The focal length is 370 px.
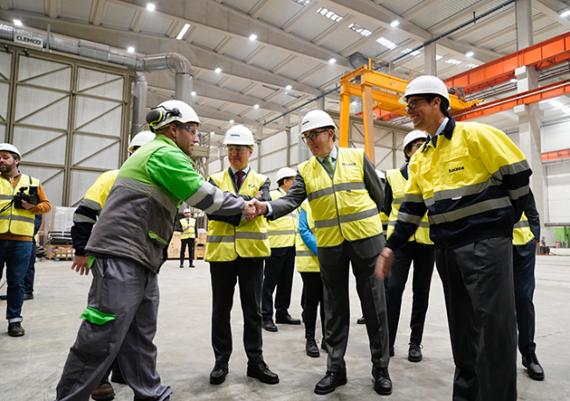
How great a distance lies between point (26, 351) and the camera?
3449 mm

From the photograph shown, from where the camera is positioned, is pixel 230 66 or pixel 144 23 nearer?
pixel 144 23

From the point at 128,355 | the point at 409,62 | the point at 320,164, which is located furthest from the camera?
the point at 409,62

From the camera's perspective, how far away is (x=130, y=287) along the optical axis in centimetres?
205

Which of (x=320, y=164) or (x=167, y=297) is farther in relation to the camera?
(x=167, y=297)

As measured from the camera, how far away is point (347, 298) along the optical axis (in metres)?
2.94

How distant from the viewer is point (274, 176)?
22266 mm

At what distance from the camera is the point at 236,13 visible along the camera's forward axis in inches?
669

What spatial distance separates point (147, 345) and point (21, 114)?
1658 centimetres

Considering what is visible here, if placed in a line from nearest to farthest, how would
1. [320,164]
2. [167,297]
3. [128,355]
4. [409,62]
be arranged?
[128,355], [320,164], [167,297], [409,62]

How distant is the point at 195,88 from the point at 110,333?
77.2ft

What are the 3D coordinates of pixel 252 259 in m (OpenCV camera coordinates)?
(-0.26, 0.49, 3.03)

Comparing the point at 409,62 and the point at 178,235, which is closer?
the point at 178,235

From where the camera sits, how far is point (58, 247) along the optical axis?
13.9 m

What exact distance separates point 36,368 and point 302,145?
54.0 feet

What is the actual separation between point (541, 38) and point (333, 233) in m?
22.2

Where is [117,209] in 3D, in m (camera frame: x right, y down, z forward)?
(-0.95, 0.05, 2.09)

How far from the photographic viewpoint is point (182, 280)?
29.0 ft

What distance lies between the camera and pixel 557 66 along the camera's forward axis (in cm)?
1634

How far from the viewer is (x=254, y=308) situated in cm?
303

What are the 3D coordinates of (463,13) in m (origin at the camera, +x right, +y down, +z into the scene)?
(8.05, -8.44, 16.62)

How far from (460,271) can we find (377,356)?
112cm

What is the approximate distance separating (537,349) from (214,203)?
3.53 metres
